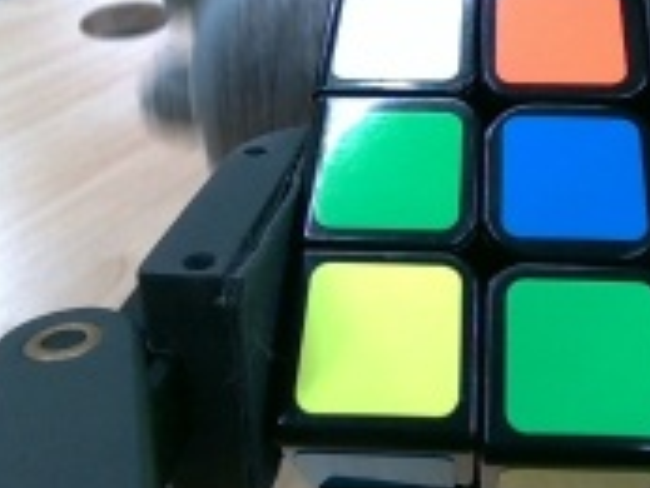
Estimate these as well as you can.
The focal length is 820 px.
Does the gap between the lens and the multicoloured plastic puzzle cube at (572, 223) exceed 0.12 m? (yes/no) no
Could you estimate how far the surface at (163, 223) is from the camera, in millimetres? 331 mm
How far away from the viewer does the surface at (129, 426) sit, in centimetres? 6.4 cm
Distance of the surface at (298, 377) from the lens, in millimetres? 80 mm
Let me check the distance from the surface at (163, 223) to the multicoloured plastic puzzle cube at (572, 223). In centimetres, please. 26.5 cm
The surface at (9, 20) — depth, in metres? 0.481 m
